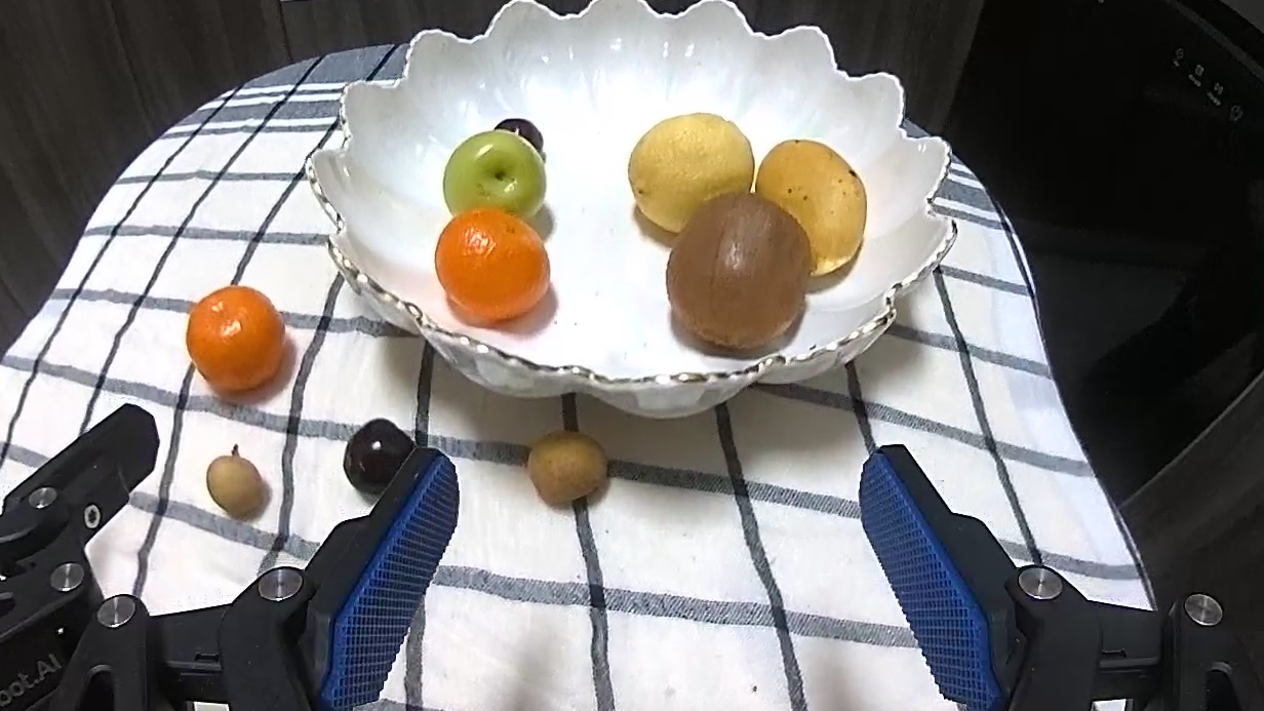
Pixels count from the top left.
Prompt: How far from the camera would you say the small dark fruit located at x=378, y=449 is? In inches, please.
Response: 7.9 inches

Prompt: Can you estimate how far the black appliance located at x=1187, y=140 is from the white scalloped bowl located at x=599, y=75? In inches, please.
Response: 18.3 inches

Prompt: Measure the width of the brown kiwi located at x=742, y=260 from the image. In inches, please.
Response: 2.2 inches

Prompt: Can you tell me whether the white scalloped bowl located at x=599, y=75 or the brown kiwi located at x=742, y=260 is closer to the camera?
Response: The brown kiwi

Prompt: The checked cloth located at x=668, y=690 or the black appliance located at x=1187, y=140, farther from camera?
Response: The black appliance

